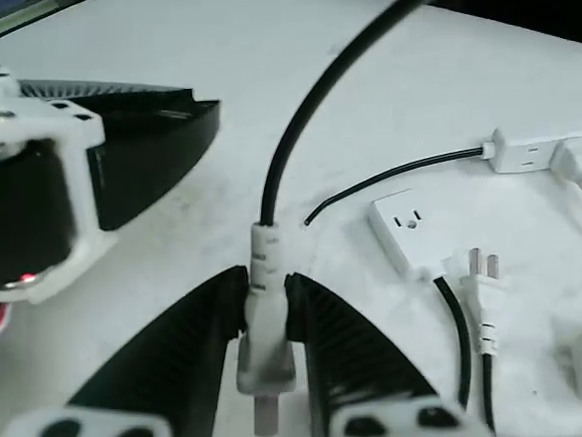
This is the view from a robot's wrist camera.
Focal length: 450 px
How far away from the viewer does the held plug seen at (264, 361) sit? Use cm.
It's 12.7 centimetres away.
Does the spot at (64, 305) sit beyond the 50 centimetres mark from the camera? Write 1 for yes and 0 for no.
0
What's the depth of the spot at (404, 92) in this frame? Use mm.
Estimated at 363 millimetres.
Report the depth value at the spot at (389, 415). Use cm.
I'd say 7.6 centimetres.
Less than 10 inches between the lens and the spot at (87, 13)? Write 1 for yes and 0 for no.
0
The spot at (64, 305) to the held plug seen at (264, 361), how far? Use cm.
Somewhere around 18.9 centimetres.
